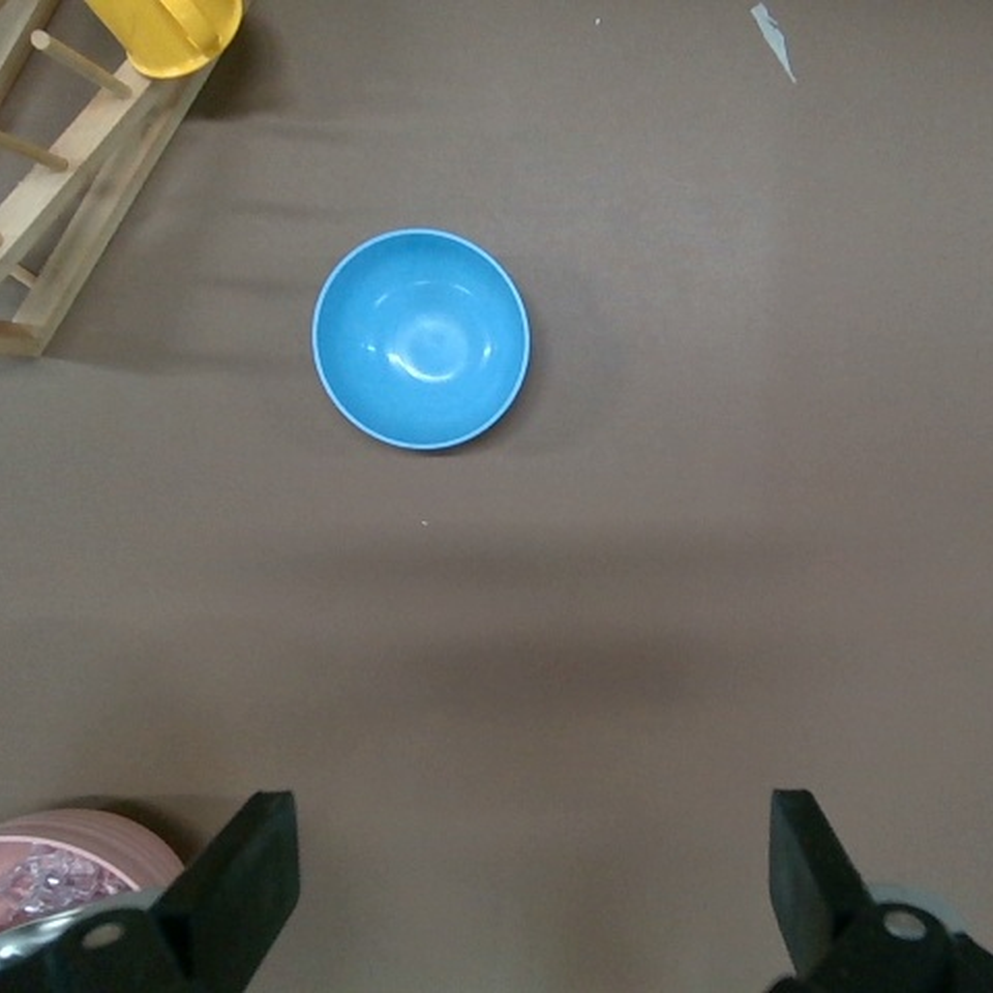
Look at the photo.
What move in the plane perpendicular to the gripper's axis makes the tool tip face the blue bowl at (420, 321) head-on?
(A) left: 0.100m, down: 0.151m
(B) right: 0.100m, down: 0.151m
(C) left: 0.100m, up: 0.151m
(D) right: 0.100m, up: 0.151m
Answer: C
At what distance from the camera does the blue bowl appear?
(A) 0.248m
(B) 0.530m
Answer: B
